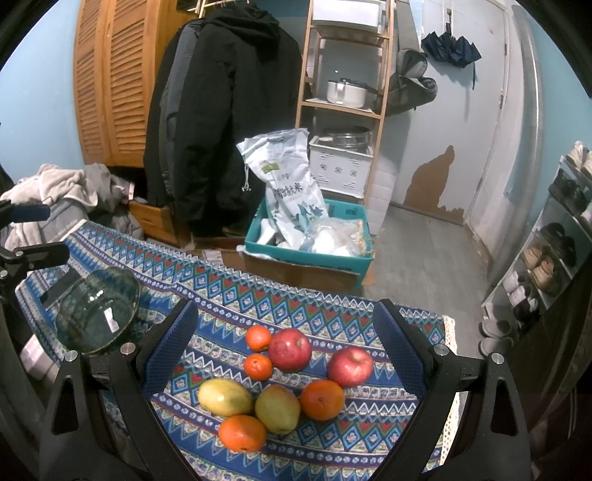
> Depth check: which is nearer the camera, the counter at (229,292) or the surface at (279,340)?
The surface at (279,340) is nearer.
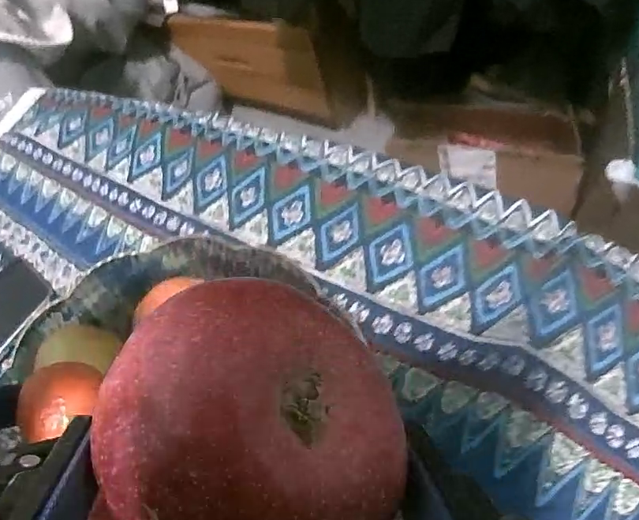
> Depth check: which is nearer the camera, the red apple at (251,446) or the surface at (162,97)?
The red apple at (251,446) is nearer.
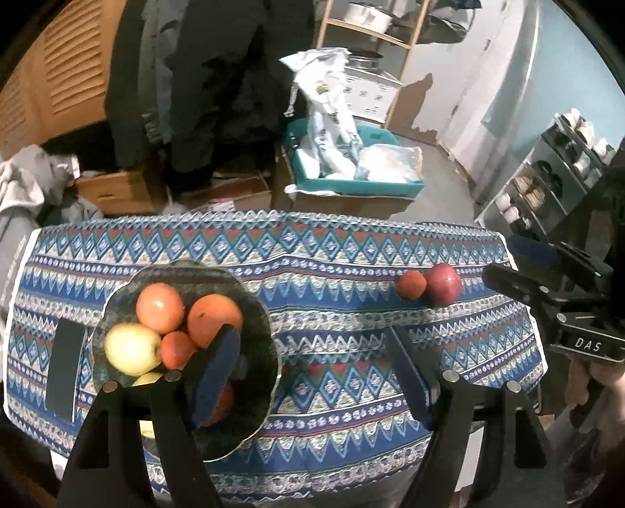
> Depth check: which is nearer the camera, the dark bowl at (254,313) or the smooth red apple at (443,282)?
The dark bowl is nearer.
